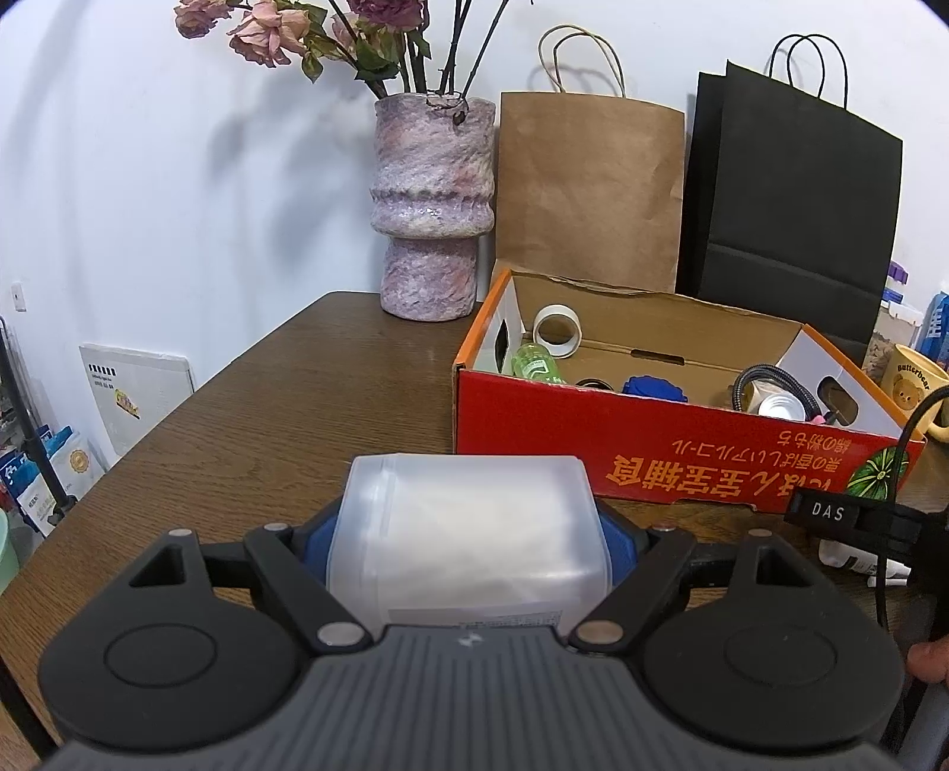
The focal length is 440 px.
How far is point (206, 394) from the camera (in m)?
0.321
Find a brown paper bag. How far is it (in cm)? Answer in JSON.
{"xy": [588, 167], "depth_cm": 41.0}
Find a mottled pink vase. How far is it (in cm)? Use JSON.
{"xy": [433, 188], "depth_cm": 38.7}
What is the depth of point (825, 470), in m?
0.199
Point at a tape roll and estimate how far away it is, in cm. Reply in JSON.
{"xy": [558, 322], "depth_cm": 41.5}
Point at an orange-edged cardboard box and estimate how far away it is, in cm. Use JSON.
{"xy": [640, 448], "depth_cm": 21.8}
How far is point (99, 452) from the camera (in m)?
0.937
